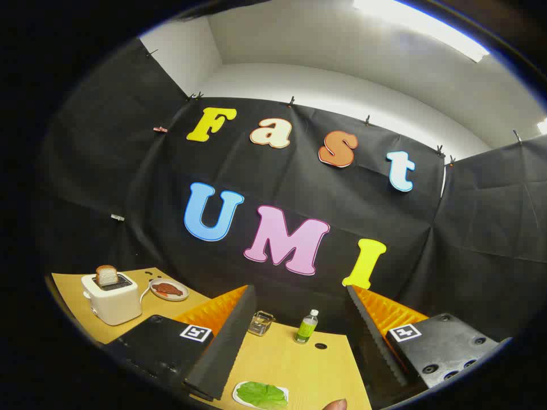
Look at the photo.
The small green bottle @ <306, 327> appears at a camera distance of 540 mm.
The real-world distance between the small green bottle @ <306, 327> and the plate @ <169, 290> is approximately 633 mm.
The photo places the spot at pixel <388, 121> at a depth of 937 mm.
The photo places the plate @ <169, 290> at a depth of 688 mm.
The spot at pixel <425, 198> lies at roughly 752 mm from the camera.
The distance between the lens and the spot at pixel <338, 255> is 779 mm.
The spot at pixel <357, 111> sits 1008 mm from the camera.
